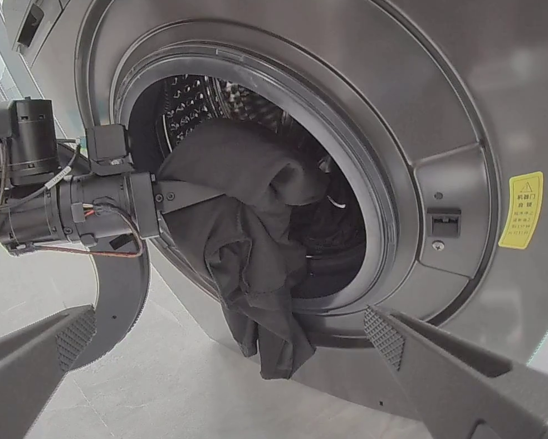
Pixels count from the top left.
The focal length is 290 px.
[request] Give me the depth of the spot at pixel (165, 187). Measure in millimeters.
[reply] 224 mm.
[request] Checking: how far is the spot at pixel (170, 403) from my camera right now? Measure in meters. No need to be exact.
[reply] 0.60 m.
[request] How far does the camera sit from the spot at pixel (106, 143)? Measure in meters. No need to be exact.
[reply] 0.20 m.
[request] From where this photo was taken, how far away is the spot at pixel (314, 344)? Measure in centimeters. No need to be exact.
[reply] 39 cm.
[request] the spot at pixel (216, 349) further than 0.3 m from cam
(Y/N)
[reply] Y.
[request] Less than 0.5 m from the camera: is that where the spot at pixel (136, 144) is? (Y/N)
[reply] Y.
